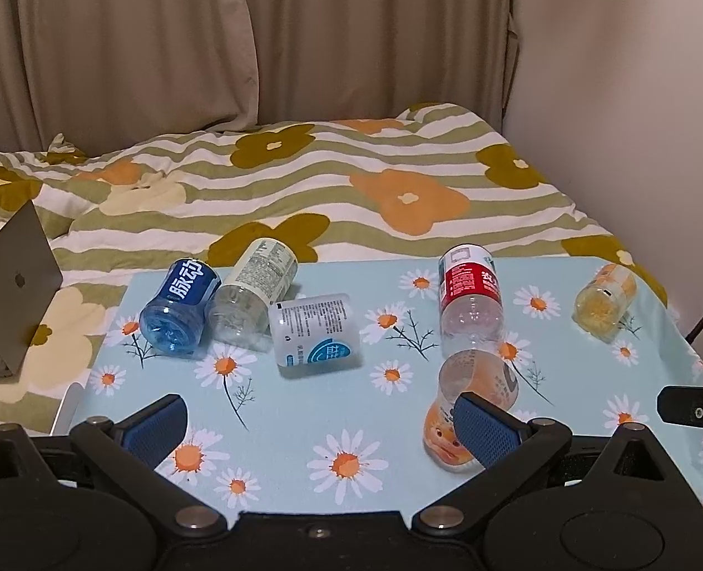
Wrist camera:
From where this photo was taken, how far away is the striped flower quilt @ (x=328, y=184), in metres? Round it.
0.94
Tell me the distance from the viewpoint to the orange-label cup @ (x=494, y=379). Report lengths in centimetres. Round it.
27
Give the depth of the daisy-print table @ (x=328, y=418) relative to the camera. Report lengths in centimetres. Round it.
34
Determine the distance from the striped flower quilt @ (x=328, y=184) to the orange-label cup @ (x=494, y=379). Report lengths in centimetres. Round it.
74
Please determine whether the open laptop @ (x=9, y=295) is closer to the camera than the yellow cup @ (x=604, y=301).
No
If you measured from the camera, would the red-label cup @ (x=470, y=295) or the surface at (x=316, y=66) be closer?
red-label cup @ (x=470, y=295)
